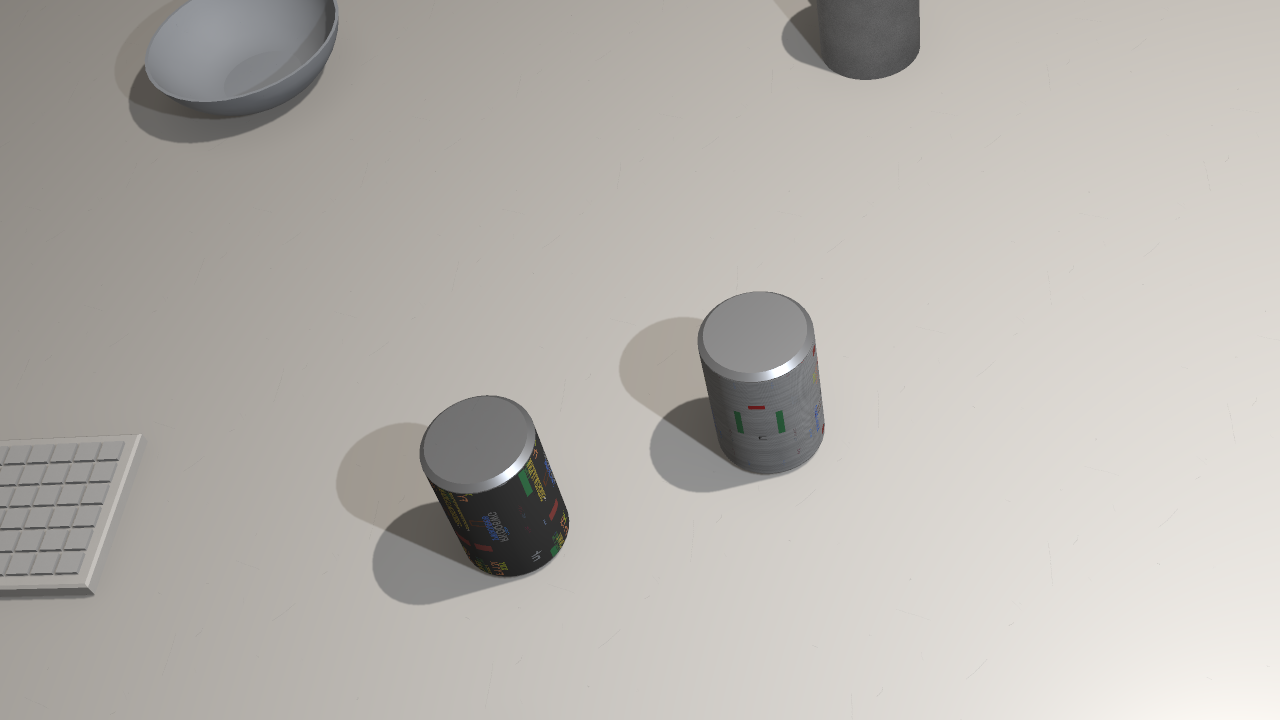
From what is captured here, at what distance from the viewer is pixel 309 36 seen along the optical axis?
1322 mm

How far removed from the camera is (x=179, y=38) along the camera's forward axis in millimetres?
1312

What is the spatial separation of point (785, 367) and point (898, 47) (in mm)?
410

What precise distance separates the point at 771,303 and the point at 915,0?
37.9 centimetres

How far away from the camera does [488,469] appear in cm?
84.8

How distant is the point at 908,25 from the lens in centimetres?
114.2

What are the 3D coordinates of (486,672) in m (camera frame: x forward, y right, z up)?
(0.886, -0.097, -0.198)

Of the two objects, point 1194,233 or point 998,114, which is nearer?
point 1194,233

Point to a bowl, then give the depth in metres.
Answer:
[241,52], 1.336 metres

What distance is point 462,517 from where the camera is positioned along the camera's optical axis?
34.30 inches

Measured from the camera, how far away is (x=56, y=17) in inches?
56.63

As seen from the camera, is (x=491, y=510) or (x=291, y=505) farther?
(x=291, y=505)

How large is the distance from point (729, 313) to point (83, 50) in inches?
33.01

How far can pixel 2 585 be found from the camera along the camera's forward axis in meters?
0.977

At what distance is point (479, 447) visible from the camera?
2.820 ft

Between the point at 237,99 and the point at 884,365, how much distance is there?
2.018 ft

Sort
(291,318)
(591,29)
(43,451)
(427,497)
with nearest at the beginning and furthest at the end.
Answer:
(427,497) < (43,451) < (291,318) < (591,29)

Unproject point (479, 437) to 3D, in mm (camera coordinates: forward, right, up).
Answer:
(864, -99, -48)
